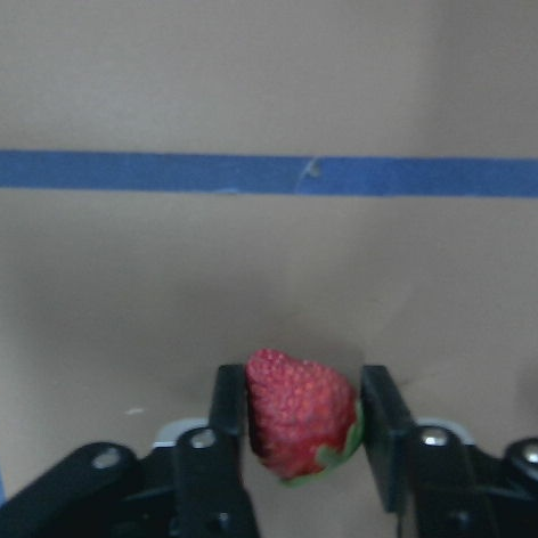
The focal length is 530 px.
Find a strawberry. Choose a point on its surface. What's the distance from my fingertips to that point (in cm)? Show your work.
Where the fingertips would meet: pixel (303, 401), depth ≈ 15.9 cm
Strawberry: pixel (304, 409), depth ≈ 13.5 cm
Forward = object depth − fingertip depth = 13.5 − 15.9 = -2.4 cm
Right of the fingertips ≈ -0.1 cm
Down from the fingertips ≈ -0.4 cm
Total distance = √(forward² + right² + down²) = √((-2.4)² + (-0.1)² + (-0.4)²) = 2.4 cm
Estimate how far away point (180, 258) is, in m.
0.14
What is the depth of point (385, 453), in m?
0.12
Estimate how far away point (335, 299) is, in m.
0.15
